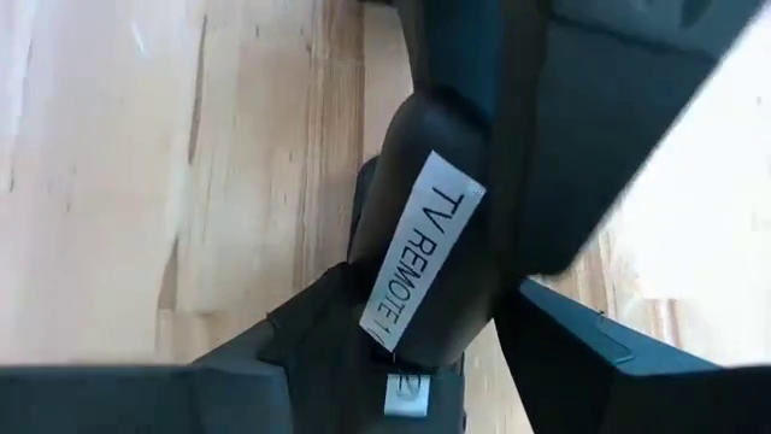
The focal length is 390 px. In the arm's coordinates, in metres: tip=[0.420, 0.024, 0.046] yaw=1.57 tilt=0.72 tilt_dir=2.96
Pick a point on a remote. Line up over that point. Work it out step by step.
Remote: at (429, 261)
Going straight down, the gripper lands at: (424, 287)
Offset right in the picture ≈ -0.007 m
Offset up in the picture ≈ -0.001 m
Picture right, in the arm's axes = (cos(yaw), sin(yaw)) = (cos(1.57), sin(1.57)) = (0.001, 1.000)
Picture up, in the arm's axes = (-sin(yaw), cos(yaw)) = (-1.000, 0.001)
Move = offset right * picture right + offset up * picture up = -0.007 * (0.001, 1.000) + (-0.001) * (-1.000, 0.001) = (0.001, -0.007) m
Goal = tip + move = (0.420, 0.024) + (0.001, -0.007) = (0.421, 0.017) m
Distance to move = sqrt(0.001^2 + (-0.007)^2) = 0.007 m
Lined up to begin with (within 0.02 m)? 0.007 < 0.02, so yes
